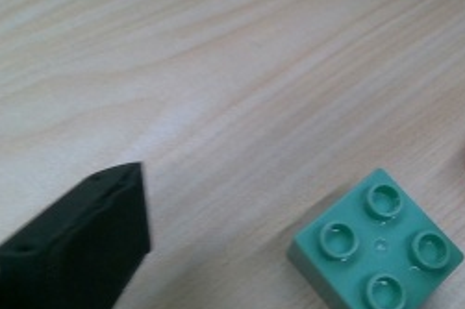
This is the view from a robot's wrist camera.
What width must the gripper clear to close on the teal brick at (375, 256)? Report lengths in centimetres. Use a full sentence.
The teal brick at (375, 256) has a width of 3.5 cm.
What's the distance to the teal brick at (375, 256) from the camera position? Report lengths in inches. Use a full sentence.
From the lens, the teal brick at (375, 256) is about 4.1 in away.
